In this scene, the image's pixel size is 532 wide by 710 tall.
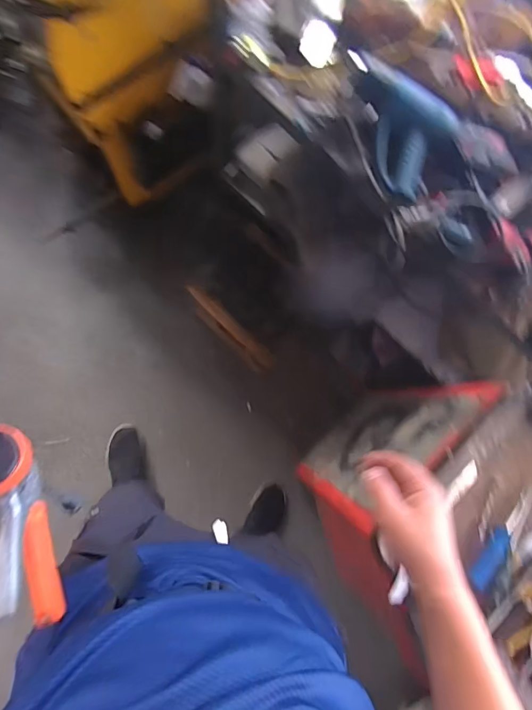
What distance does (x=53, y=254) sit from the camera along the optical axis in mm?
1356

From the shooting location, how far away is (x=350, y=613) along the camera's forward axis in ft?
3.547

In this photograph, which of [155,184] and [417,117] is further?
[155,184]

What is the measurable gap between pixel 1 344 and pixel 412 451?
1.302 meters

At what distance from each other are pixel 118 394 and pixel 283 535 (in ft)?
2.408

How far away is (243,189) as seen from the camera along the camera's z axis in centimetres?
132.2

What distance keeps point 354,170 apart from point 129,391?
1016 millimetres

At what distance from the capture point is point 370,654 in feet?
3.315

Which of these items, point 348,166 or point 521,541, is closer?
point 521,541

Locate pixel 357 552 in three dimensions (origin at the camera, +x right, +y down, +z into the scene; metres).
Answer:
(0.250, 0.540, 1.087)

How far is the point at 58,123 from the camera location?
4.083 ft

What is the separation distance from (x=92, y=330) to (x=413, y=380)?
3.749 ft

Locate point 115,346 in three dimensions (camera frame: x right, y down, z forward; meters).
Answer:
(-0.533, -0.031, 1.407)

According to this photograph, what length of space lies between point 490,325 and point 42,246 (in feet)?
4.526

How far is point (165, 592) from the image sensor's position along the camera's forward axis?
0.376 metres

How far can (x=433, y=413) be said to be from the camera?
2.643 feet

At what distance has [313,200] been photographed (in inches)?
39.00

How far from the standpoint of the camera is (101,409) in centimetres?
137.9

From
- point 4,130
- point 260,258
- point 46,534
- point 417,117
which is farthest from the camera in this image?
point 4,130

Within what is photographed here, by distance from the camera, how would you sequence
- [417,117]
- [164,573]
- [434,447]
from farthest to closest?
[417,117], [434,447], [164,573]

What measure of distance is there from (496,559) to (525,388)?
0.280 metres

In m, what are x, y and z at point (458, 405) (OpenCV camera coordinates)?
(0.366, 0.096, 0.754)
